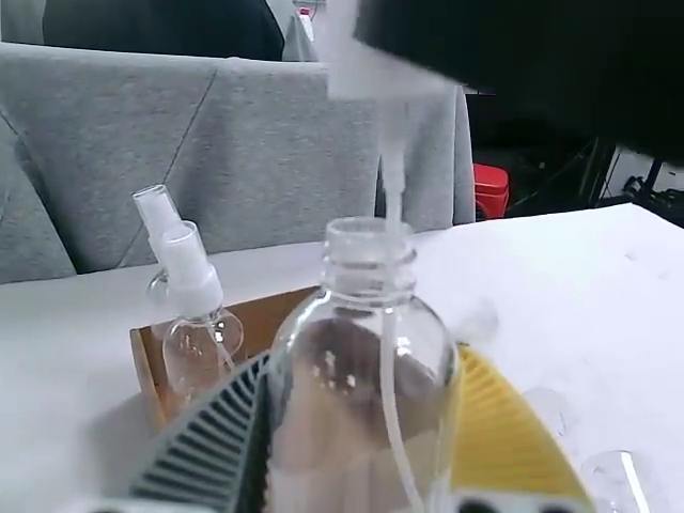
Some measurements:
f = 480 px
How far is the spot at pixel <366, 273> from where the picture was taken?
Its depth is about 101 millimeters.

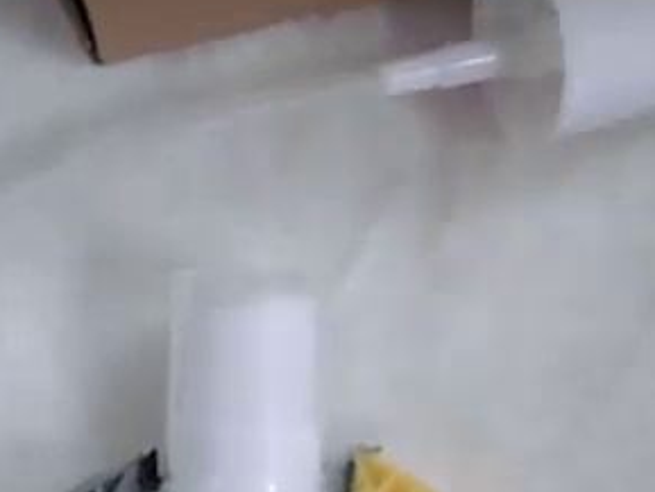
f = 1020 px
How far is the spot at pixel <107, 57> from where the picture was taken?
Its depth is about 136 millimeters.

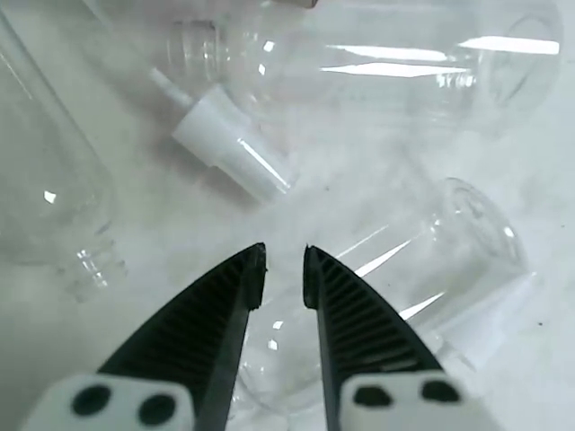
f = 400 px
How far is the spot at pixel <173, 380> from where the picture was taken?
Its depth is about 78 millimeters.

